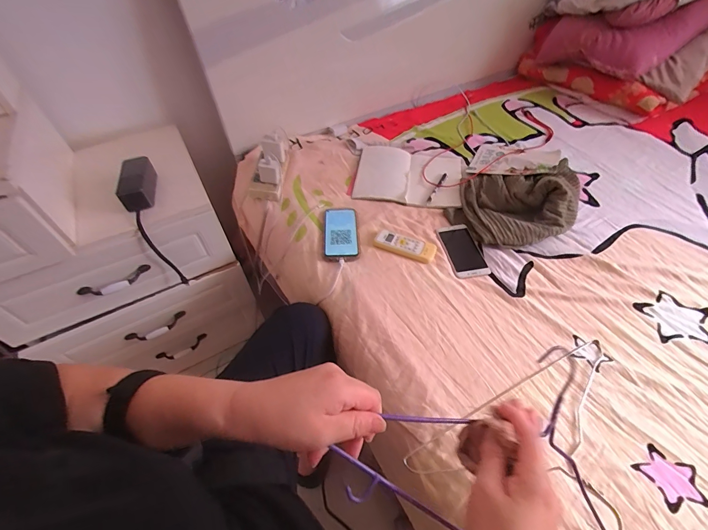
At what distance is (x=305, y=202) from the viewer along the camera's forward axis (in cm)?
83.6

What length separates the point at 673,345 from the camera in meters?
0.587

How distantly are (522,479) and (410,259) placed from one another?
48.5 cm

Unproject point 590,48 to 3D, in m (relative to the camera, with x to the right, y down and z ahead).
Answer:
(0.678, -0.620, 0.977)

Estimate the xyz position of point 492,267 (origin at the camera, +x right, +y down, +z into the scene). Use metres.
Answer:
(0.287, 0.004, 0.707)

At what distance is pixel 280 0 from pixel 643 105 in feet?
3.408

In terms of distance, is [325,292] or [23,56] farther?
[23,56]

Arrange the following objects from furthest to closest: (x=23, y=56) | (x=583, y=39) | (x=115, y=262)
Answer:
(x=583, y=39), (x=23, y=56), (x=115, y=262)

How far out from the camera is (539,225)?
709 mm

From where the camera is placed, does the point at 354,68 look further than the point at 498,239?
Yes

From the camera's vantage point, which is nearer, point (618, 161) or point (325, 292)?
point (325, 292)

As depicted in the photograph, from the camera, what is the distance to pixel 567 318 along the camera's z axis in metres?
0.630

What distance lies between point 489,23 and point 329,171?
0.826m

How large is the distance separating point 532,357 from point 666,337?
240 millimetres

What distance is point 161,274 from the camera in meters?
0.755

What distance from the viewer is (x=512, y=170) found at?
2.822 ft

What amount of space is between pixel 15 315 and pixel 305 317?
55.8cm

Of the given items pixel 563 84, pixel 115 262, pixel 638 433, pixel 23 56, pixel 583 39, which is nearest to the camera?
pixel 638 433

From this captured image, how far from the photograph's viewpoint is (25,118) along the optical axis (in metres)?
0.720

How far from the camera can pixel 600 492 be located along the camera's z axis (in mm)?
455

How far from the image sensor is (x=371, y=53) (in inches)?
39.69

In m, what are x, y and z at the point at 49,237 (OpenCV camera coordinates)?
(-0.518, -0.047, 0.581)

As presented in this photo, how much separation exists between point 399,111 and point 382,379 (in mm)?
882
